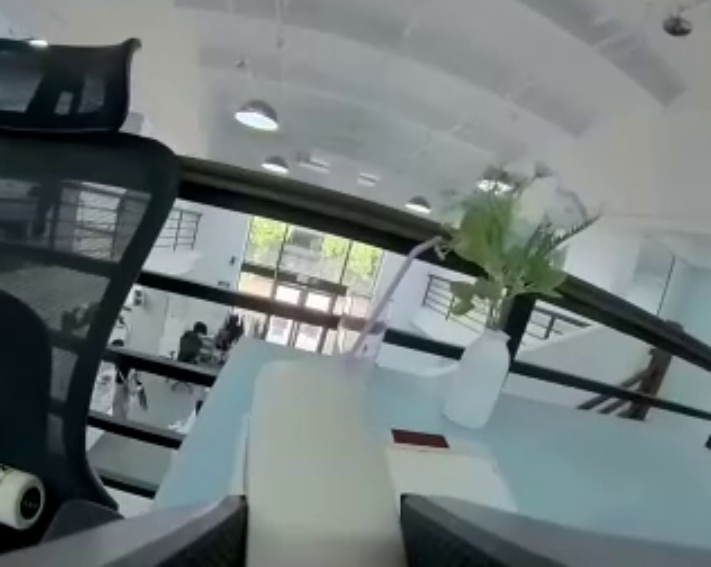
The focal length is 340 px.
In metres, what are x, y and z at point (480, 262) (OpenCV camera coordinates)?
(0.146, -0.027, 0.395)

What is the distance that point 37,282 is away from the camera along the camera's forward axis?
1.083 feet

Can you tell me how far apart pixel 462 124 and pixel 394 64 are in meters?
1.337

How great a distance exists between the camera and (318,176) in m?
6.819

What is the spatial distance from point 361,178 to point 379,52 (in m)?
3.156

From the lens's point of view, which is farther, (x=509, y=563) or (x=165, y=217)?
(x=165, y=217)

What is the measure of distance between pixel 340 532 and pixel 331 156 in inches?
268.46

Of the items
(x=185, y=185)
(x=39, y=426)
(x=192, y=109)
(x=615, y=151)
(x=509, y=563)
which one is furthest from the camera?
(x=192, y=109)

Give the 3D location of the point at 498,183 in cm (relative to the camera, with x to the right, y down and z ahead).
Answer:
(16.9, -12.0, 39.3)

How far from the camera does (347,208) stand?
1.919 feet

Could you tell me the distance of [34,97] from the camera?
32.9 centimetres

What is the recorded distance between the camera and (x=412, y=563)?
0.290ft

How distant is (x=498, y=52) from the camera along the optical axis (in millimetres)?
3279

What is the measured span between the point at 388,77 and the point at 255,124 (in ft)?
6.012

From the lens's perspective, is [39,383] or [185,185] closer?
[39,383]

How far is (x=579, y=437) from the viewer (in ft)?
1.550

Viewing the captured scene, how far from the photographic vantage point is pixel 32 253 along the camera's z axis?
33.0cm

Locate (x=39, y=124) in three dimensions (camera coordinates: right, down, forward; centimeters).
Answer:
(-41.6, -23.2, 33.6)

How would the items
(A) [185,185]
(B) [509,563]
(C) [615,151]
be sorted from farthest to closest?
(C) [615,151] > (A) [185,185] > (B) [509,563]

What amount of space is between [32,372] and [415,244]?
2.032 feet

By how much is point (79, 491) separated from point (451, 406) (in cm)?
53.0

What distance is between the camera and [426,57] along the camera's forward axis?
367.5 cm

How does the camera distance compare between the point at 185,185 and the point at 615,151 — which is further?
the point at 615,151
